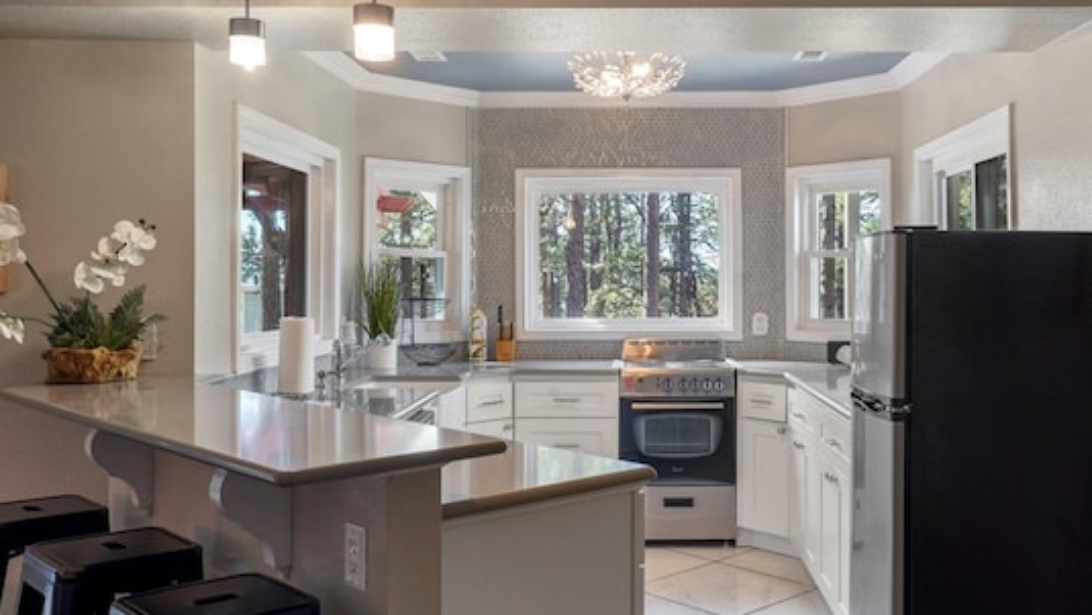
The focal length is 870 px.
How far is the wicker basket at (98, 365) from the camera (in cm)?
258.0
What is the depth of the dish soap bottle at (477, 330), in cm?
510.9
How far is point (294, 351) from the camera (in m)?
3.240
